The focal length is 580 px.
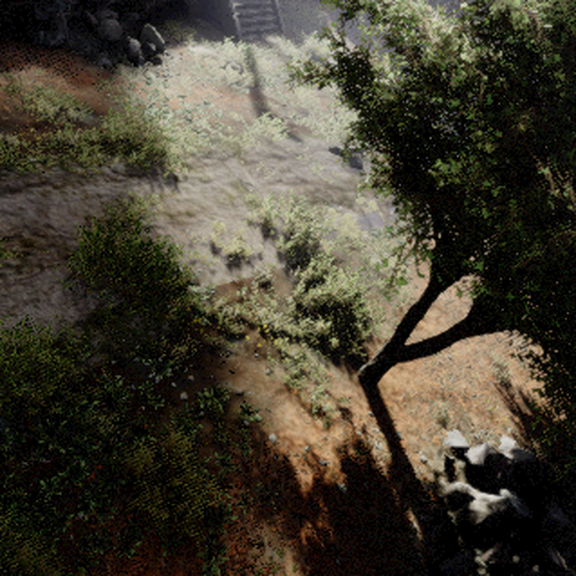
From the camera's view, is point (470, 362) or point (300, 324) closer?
point (300, 324)

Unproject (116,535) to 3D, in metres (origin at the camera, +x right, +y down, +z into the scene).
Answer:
(-1.77, 2.45, 6.46)

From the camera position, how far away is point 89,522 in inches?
252

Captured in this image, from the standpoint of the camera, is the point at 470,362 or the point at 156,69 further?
the point at 156,69

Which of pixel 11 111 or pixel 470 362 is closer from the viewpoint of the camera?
pixel 11 111

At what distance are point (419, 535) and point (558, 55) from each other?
631 cm

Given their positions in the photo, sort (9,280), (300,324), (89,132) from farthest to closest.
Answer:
(89,132) → (300,324) → (9,280)

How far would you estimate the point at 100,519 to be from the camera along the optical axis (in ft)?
21.1

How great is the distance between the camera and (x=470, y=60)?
654 centimetres

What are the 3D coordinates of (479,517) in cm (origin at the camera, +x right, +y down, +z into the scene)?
(260, 301, 877)

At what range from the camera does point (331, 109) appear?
732 inches

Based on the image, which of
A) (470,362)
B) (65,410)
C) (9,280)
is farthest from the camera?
(470,362)

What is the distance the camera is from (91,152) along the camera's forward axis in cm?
1073

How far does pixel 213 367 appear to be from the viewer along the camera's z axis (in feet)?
28.4

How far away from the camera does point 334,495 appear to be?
26.9 feet

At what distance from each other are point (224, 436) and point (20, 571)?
2.84 metres

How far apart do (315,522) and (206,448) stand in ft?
5.21

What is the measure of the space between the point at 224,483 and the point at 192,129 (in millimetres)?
8535

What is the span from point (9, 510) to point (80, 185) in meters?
5.63

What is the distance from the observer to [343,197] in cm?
1443

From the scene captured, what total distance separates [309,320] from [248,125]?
22.4ft

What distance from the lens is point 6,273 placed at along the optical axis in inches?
308

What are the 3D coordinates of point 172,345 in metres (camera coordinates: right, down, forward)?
(-1.67, 0.76, 8.54)
